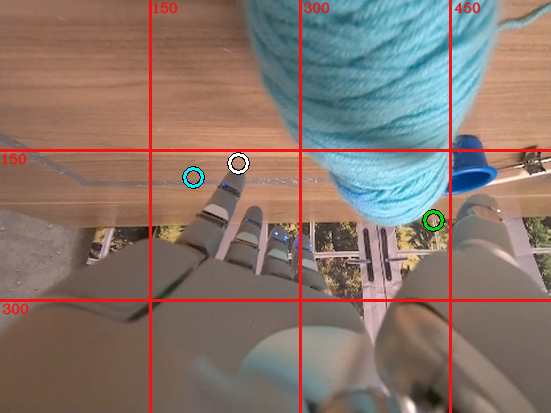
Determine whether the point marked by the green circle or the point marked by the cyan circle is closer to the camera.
point marked by the cyan circle
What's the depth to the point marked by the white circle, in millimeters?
365
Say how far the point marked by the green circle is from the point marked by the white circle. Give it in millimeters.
553
